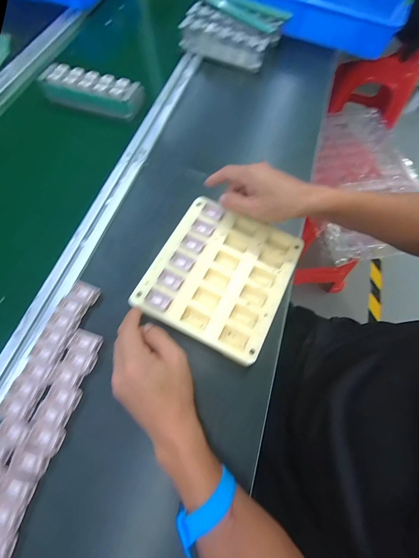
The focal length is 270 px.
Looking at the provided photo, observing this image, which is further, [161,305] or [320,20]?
[320,20]

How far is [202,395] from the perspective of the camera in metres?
0.357

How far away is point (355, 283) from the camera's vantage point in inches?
47.08

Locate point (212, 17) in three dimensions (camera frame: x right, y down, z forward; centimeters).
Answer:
(0.7, -59.9, 61.6)

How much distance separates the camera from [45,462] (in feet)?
0.944

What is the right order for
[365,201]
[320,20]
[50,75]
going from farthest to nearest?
[320,20] → [50,75] → [365,201]

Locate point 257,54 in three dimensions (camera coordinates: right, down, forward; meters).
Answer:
(0.103, -0.486, 0.580)

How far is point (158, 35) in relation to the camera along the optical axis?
101.5cm

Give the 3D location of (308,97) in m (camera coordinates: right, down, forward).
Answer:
(0.250, -0.459, 0.680)

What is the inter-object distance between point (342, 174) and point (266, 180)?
1.900 ft

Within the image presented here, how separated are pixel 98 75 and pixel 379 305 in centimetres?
125.8

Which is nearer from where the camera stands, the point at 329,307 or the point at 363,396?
the point at 363,396

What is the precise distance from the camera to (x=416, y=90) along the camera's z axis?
1713 millimetres

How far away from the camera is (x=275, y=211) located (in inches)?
13.91

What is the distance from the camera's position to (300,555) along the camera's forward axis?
25.7cm

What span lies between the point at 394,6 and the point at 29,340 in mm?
1228

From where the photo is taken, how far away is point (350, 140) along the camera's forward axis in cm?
85.4

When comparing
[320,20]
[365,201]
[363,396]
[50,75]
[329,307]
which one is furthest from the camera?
[329,307]

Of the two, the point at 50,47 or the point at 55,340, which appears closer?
the point at 55,340

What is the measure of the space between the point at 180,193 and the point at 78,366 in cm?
30.1

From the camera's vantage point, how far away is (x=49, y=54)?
661 millimetres

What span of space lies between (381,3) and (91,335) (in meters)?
1.168

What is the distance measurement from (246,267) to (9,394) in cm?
32.7
